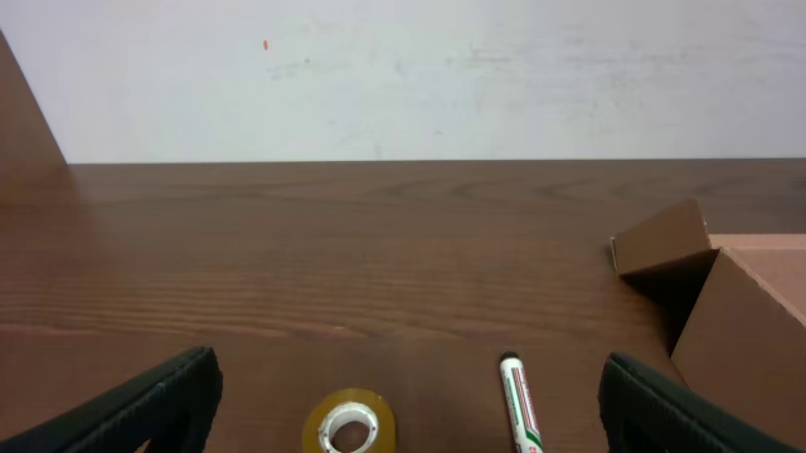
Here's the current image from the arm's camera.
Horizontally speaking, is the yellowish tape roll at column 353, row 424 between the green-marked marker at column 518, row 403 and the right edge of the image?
no
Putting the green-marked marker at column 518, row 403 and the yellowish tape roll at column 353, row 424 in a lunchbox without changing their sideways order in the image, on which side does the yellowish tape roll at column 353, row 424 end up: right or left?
left
